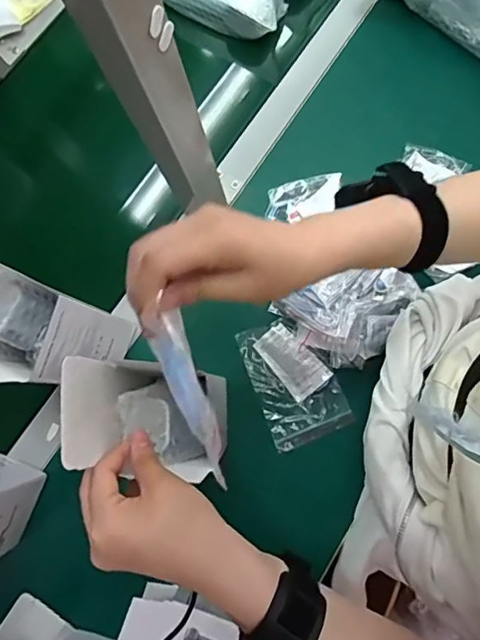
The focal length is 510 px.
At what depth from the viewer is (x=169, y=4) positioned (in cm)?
62.4

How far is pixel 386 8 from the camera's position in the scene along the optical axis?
60.4cm

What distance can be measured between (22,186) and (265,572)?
0.677m

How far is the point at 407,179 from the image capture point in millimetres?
342

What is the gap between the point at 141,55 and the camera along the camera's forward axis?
0.956 feet

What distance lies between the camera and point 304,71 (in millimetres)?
697

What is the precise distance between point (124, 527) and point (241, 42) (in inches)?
22.92

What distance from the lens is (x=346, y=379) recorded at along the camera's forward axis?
1.767 ft

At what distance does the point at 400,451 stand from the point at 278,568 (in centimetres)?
15.8

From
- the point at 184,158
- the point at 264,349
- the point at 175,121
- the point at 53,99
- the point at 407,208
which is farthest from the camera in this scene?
the point at 53,99

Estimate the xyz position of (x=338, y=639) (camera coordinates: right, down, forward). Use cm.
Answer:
(6.1, 19.0, 32.5)

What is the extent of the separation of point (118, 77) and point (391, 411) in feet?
1.144

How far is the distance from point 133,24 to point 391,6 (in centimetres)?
48.9

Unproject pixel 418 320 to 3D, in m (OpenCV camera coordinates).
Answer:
(0.171, 0.000, 0.471)

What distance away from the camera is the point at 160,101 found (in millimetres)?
339

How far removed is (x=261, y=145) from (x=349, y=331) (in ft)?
1.306

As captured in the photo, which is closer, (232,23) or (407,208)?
(407,208)

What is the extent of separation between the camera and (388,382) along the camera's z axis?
1.504 feet

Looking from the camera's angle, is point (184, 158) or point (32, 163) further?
point (32, 163)

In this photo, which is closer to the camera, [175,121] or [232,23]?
[175,121]

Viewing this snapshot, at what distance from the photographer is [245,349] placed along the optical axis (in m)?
0.565

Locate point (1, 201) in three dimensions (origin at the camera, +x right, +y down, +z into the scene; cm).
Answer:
(-35.0, -17.7, 76.8)

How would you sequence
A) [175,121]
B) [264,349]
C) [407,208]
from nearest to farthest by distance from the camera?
[407,208]
[175,121]
[264,349]
